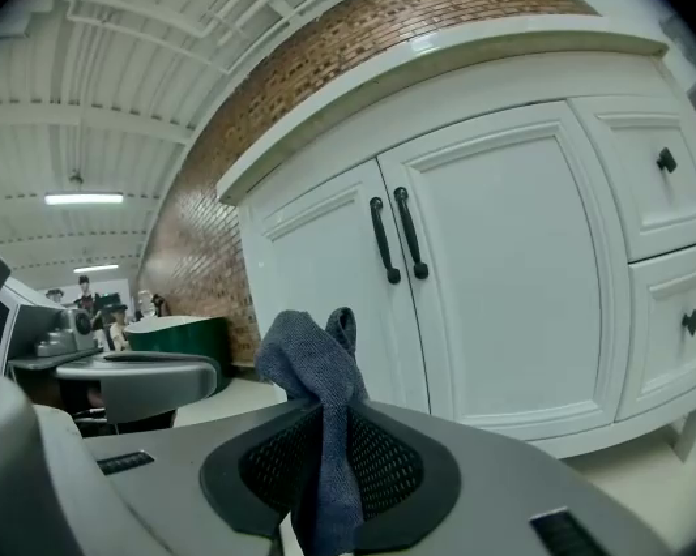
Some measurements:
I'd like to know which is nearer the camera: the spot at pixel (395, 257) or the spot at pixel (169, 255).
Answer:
The spot at pixel (395, 257).
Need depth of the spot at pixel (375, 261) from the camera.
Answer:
28.5 centimetres.
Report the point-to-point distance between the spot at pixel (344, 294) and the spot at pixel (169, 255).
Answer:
294.9 centimetres.
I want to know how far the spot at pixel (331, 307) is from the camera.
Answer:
32.6 centimetres.
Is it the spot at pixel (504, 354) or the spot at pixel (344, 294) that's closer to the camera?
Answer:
The spot at pixel (504, 354).
